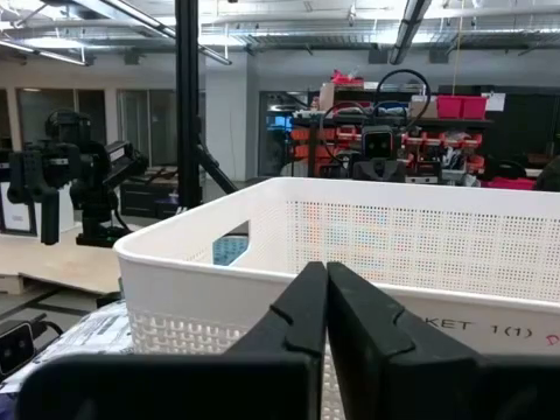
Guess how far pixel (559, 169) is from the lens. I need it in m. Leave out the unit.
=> 2.397
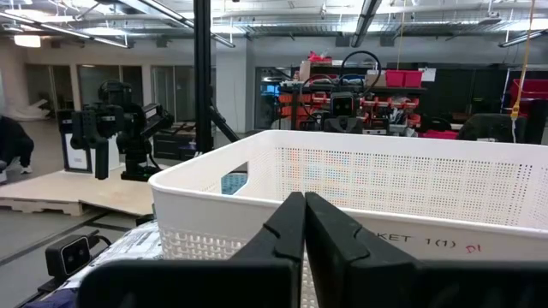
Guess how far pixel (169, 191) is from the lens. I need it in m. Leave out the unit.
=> 0.138
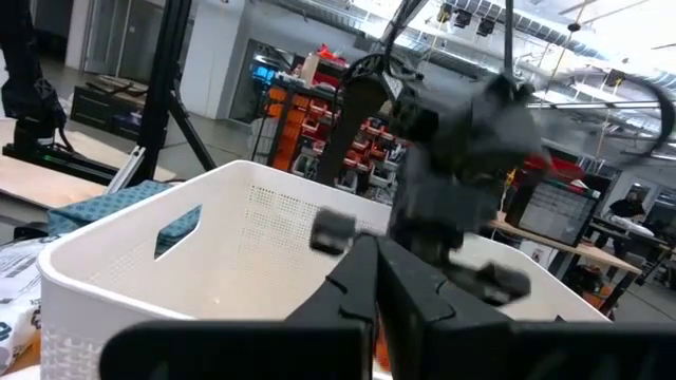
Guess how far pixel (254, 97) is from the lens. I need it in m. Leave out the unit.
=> 5.154
